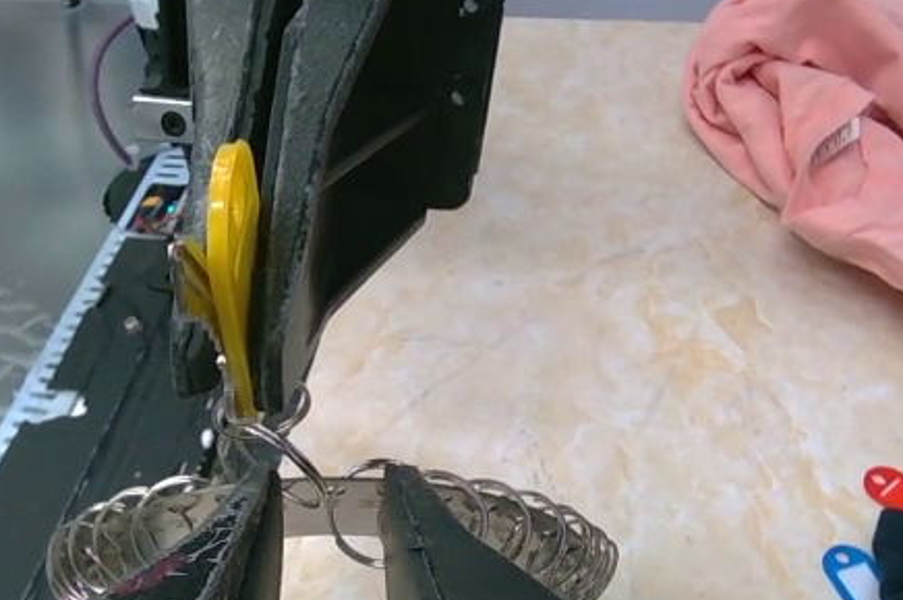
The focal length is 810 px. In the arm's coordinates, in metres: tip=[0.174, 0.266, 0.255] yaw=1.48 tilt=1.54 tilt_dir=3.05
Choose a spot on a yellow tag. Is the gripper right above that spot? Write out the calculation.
Yellow tag: at (237, 201)
Where the gripper would land: (337, 482)
Offset right in the image ~ -0.007 m
Offset up in the image ~ 0.003 m
Image right, in the arm's axes = (cos(yaw), sin(yaw)) = (cos(1.48), sin(1.48)) = (0.091, 0.996)
Image up, in the arm's axes = (-sin(yaw), cos(yaw)) = (-0.996, 0.091)
Move = offset right * image right + offset up * image up = -0.007 * (0.091, 0.996) + 0.003 * (-0.996, 0.091) = (-0.004, -0.007) m
Goal = tip + move = (0.174, 0.266) + (-0.004, -0.007) = (0.170, 0.259) m
Length of the move = sqrt((-0.004)**2 + (-0.007)**2) = 0.008 m
Lined up (within 0.02 m)? 0.008 < 0.02, so yes
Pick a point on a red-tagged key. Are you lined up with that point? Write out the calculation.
Red-tagged key: at (889, 485)
Where the gripper would land: (337, 482)
Offset right in the image ~ 0.255 m
Offset up in the image ~ 0.125 m
Image right, in the arm's axes = (cos(yaw), sin(yaw)) = (cos(1.48), sin(1.48)) = (0.091, 0.996)
Image up, in the arm's axes = (-sin(yaw), cos(yaw)) = (-0.996, 0.091)
Move = offset right * image right + offset up * image up = 0.255 * (0.091, 0.996) + 0.125 * (-0.996, 0.091) = (-0.101, 0.265) m
Goal = tip + move = (0.174, 0.266) + (-0.101, 0.265) = (0.073, 0.531) m
Length of the move = sqrt((-0.101)**2 + 0.265**2) = 0.284 m
Lined up (within 0.02 m)? 0.284 >= 0.02, so no
